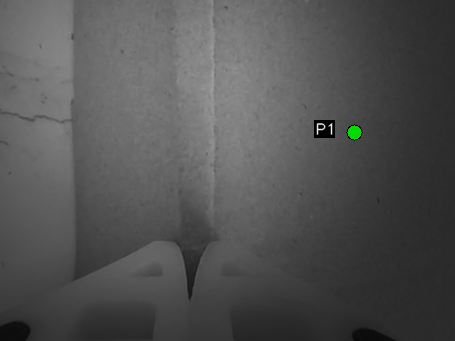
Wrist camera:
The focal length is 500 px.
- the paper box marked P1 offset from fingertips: 1.7 inches right, then 0.1 inches up, then 1.9 inches forward
